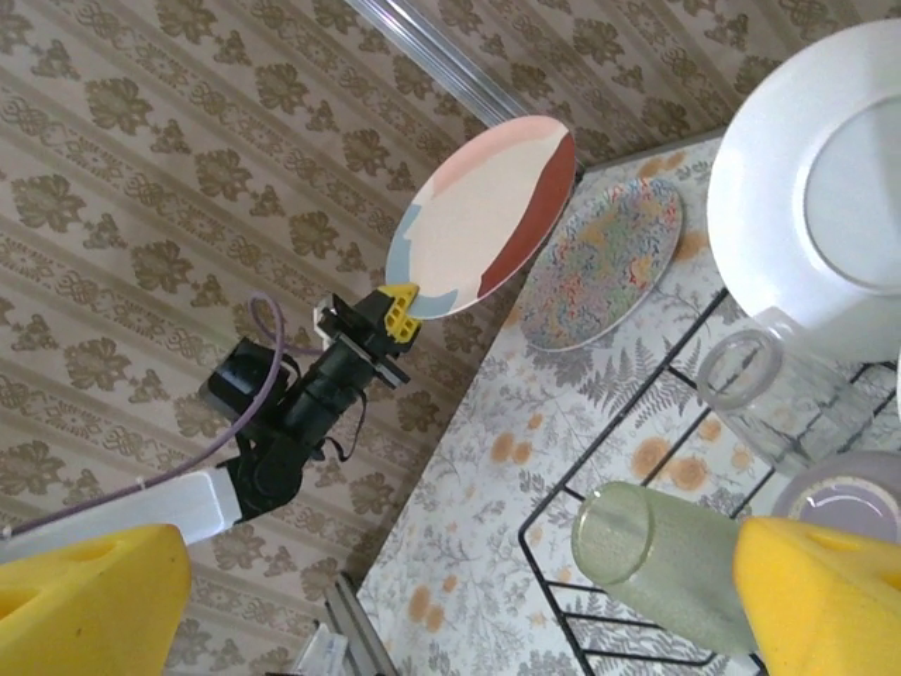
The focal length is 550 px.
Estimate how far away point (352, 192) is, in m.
0.782
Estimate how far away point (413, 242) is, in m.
0.643
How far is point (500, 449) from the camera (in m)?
0.661
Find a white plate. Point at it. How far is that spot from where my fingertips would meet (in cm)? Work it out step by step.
Where the fingertips would meet: pixel (461, 547), depth ≈ 9.3 cm
White plate: pixel (805, 182), depth ≈ 31.1 cm
Ahead = object depth − fingertip depth = 31.1 − 9.3 = 21.8 cm
Right of the fingertips ≈ 20.0 cm
Down from the fingertips ≈ -12.4 cm
Distance = √(ahead² + right² + down²) = √(21.8² + 20.0² + (-12.4)²) = 32.1 cm
